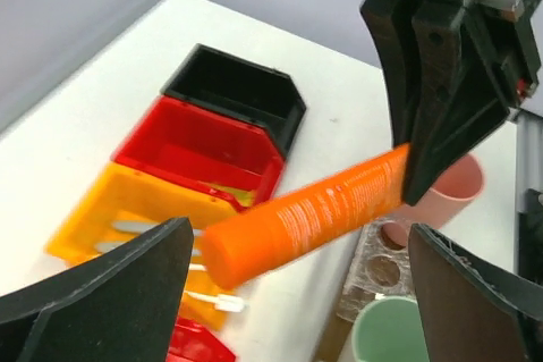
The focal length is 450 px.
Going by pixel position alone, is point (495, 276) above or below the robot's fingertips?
In the image, point (495, 276) is below the robot's fingertips.
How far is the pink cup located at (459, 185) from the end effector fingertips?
It measures 0.417 metres.
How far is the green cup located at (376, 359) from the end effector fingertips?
0.354 metres in a straight line.
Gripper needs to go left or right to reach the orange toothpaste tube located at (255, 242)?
Left, no doubt.
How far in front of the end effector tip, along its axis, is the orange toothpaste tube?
0.017 metres forward.
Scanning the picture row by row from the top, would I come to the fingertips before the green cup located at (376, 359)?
Yes.
